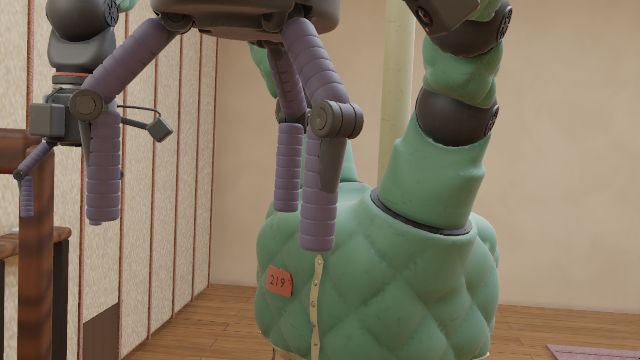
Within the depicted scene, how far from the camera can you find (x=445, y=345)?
3.106 ft

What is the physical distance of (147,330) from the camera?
116.75 inches

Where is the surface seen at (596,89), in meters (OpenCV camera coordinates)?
(1.835, -0.601, 4.037)

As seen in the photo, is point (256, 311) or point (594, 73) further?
point (594, 73)

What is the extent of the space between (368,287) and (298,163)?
0.572 m

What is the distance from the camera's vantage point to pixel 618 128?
159.04 inches

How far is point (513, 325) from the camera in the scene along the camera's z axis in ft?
12.170

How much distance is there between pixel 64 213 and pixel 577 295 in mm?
3392

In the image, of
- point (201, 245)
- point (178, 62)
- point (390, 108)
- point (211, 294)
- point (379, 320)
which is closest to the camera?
point (379, 320)

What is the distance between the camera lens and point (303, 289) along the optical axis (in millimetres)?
966

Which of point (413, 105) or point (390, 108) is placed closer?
point (390, 108)

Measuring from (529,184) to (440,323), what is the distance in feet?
11.230

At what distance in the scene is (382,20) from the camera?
4.143 m

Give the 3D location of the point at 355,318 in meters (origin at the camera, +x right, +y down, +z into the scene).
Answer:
(0.052, 0.202, 0.887)

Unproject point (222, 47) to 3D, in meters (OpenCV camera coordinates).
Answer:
(-0.683, -0.929, 4.262)

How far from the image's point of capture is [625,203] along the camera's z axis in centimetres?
406.7

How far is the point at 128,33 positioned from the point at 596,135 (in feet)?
10.056

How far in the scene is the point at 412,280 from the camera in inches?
34.70

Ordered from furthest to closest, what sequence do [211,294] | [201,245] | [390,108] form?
[211,294]
[201,245]
[390,108]

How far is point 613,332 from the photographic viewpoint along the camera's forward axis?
366.5cm

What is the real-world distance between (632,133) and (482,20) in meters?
3.841

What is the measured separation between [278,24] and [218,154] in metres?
4.137

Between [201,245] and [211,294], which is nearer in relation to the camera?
[201,245]
